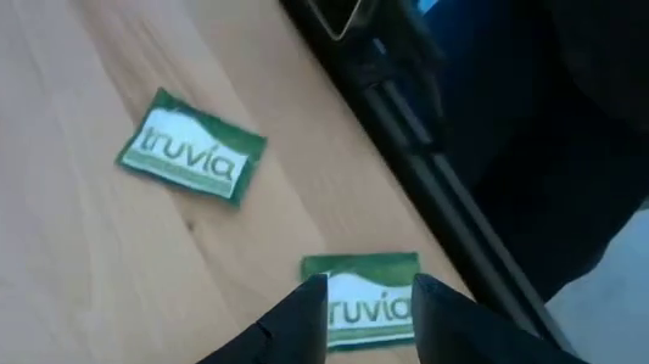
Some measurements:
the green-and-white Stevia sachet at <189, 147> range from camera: 16.4 cm
